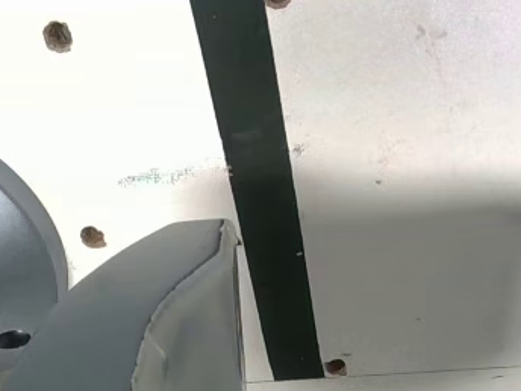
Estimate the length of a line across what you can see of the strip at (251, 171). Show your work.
Physical span ≈ 1.9 cm
Edges: (229, 175), (289, 165)
Apparent span = √((289 − 229)² + (175 − 165)²) = 61 px
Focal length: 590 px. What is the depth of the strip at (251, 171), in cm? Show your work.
Depth = focal length × physical span / apparent span = 590 × 1.9 / 61 = 18.4 cm
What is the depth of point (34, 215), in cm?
19.8
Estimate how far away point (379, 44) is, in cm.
16.2
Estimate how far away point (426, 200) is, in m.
0.186
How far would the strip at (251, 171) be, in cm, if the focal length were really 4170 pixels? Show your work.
Depth = focal length × physical span / apparent span = 4170 × 1.9 / 61 = 129.9 cm
